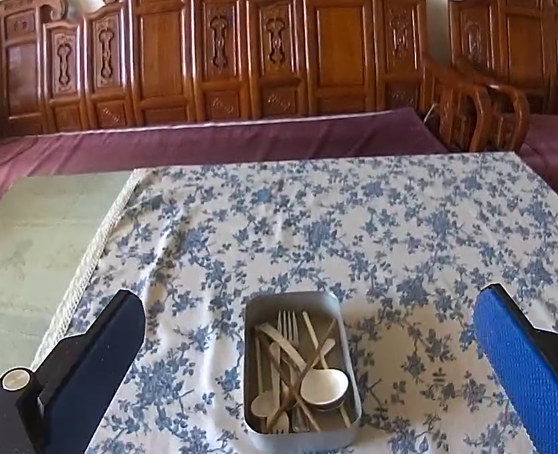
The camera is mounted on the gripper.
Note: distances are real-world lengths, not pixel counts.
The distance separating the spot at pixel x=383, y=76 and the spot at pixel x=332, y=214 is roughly 94.1 cm.
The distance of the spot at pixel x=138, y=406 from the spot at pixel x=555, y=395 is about 48.8 cm.
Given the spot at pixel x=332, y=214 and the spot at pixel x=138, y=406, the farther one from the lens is the spot at pixel x=332, y=214.
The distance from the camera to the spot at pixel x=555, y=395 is 6.9 cm.
